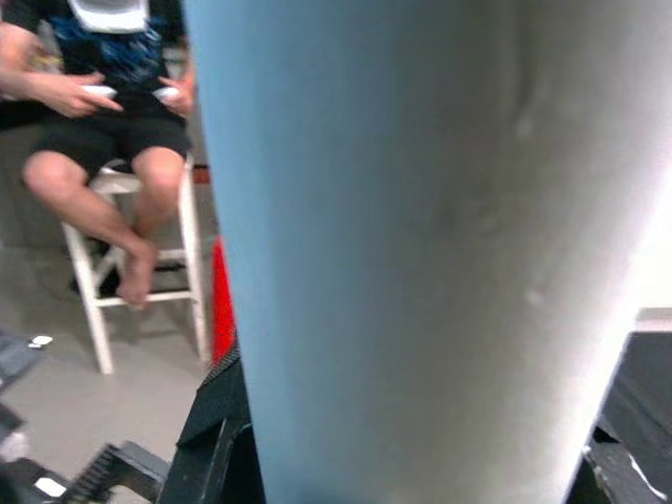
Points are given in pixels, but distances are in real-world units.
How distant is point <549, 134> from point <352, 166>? 1.9 centimetres.
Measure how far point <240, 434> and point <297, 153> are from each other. 4.3 centimetres.
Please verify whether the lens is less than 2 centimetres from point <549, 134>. Nope.
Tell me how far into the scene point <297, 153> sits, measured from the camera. 4.4 centimetres.
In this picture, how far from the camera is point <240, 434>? 6.3 centimetres.
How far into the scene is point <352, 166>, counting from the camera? 4.3 centimetres.
